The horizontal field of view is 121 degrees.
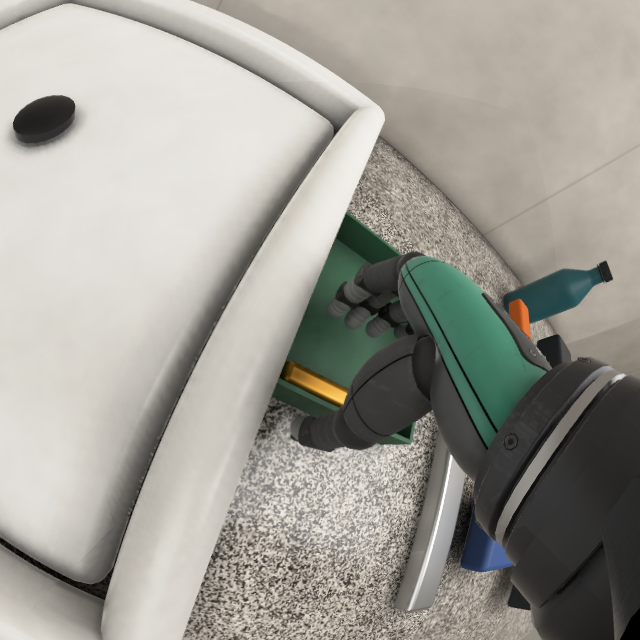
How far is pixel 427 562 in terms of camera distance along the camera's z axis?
19.5 centimetres

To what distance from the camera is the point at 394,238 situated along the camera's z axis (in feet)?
1.10

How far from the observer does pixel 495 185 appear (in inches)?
16.03

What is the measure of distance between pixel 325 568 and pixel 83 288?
0.25m

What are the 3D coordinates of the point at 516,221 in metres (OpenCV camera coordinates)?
(0.350, -0.175, 0.443)

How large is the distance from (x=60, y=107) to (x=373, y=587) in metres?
0.47

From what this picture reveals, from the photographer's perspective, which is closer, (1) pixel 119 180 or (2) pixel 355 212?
(1) pixel 119 180

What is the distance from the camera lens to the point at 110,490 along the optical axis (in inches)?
4.50

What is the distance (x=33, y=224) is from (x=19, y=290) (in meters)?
0.05

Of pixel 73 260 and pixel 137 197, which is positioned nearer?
pixel 73 260

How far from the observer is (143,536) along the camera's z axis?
8.8cm

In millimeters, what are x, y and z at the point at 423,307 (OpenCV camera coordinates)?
(37, -4, 105)

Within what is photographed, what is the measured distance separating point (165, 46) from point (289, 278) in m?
0.36

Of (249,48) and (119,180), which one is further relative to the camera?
(249,48)

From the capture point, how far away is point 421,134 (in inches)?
15.18

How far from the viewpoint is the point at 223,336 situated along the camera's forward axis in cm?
14.0

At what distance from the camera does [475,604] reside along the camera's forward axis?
231mm

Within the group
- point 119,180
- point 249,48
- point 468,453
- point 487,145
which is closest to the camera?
point 468,453

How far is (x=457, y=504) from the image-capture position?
0.763 feet

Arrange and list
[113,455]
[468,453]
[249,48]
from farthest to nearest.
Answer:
[249,48]
[113,455]
[468,453]

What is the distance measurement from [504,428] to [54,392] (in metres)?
0.19

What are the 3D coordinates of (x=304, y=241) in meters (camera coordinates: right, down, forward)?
(-0.009, -0.046, 0.174)

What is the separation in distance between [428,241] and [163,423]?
1.191 ft
